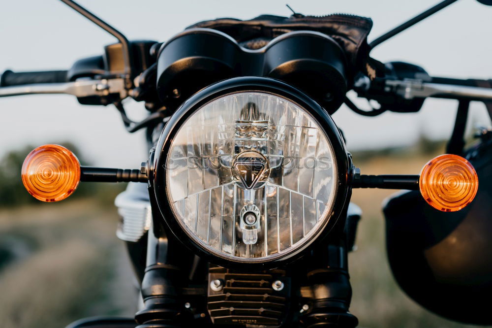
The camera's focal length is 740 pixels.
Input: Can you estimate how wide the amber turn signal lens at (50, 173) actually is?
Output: Roughly 61 mm.
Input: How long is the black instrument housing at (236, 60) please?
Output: That's around 214 mm.
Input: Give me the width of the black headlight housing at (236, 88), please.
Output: About 197 mm across.
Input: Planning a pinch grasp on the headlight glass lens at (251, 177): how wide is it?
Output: I'd estimate 178 mm.
